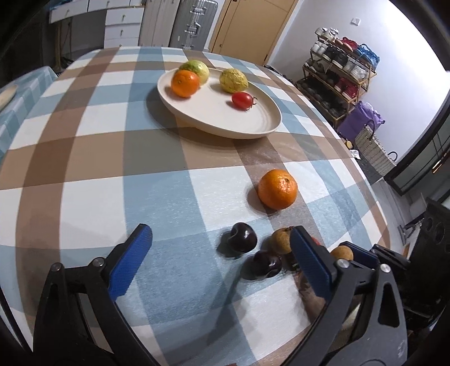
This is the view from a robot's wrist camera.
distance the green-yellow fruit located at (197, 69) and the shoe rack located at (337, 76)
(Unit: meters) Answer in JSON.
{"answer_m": 1.713}
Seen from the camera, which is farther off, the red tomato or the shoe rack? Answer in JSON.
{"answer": "shoe rack"}
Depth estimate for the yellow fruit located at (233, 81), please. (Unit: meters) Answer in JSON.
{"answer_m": 0.267}
